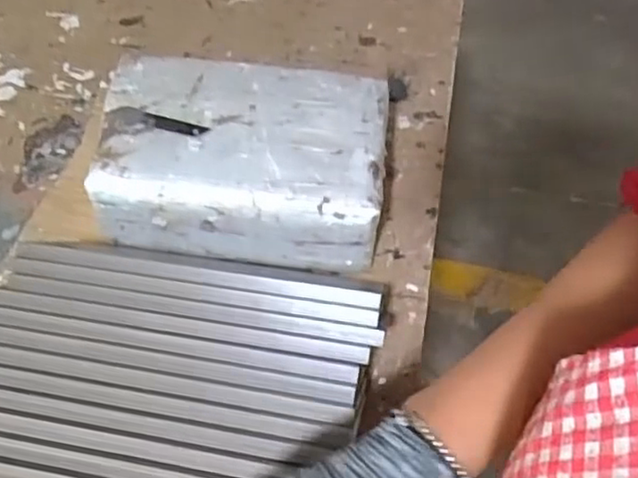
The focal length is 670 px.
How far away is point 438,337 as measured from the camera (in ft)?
5.43

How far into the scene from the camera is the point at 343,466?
32.5 centimetres

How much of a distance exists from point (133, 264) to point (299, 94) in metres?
0.25

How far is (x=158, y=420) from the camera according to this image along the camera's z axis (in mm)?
449

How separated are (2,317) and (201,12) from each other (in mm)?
595

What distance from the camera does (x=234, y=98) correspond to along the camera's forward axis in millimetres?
665

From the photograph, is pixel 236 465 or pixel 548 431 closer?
pixel 548 431

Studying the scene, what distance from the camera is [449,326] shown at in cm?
166.8

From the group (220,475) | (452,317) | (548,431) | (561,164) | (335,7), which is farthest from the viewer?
(561,164)

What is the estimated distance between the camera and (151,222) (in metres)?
0.62

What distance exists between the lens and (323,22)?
961mm

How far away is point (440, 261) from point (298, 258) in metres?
1.24

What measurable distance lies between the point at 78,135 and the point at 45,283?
0.996ft

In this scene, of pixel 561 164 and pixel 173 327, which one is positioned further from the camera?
pixel 561 164

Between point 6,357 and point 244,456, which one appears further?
point 6,357

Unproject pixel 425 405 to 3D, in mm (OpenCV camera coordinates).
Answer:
(55, 85, 343)

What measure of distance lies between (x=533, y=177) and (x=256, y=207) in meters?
1.70

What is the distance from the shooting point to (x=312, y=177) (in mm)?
598

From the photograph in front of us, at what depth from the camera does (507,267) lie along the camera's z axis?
5.908ft

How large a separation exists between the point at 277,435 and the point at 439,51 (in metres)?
0.64

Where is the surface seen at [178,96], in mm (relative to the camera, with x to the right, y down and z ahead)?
(-140, -143, 669)

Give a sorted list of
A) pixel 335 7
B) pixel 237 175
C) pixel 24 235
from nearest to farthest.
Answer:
1. pixel 237 175
2. pixel 24 235
3. pixel 335 7

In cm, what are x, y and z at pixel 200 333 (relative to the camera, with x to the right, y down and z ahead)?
(-8.8, 7.0, 49.6)
